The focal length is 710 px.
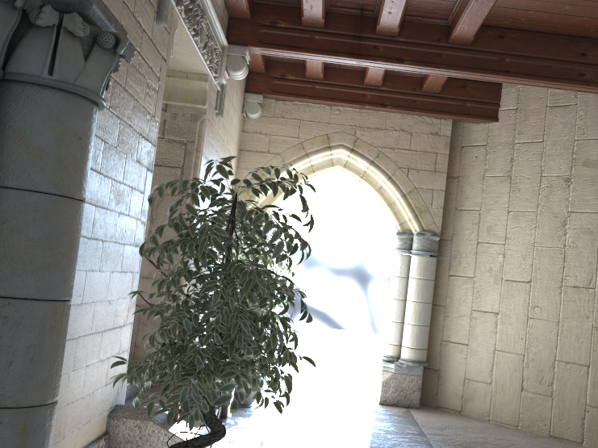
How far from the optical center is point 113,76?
3.05 meters

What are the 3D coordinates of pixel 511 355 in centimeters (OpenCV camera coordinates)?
(201, 124, 666)

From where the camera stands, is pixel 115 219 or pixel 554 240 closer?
pixel 115 219

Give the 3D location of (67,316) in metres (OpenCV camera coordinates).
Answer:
(-0.53, 0.21, 1.67)

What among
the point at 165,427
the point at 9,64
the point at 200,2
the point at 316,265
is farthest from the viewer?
the point at 316,265

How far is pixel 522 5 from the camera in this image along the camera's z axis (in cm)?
520

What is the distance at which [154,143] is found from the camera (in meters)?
3.86

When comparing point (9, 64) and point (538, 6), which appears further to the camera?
point (538, 6)

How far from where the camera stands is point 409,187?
7220 mm

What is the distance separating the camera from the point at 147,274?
518 cm

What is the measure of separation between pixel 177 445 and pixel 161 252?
0.77 meters

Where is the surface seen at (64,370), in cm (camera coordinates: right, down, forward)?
(-92, 58, 287)

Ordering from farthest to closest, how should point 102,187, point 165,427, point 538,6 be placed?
point 538,6, point 165,427, point 102,187

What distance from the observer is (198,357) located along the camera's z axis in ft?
8.59

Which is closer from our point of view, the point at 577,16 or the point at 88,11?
the point at 88,11

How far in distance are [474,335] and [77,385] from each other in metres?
4.77

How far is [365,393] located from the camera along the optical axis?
7673 mm

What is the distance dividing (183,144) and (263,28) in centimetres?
122

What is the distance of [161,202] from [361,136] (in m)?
2.72

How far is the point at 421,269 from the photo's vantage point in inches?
281

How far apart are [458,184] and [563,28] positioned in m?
2.18

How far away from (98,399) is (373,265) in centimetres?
597

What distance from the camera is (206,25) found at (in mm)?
4726
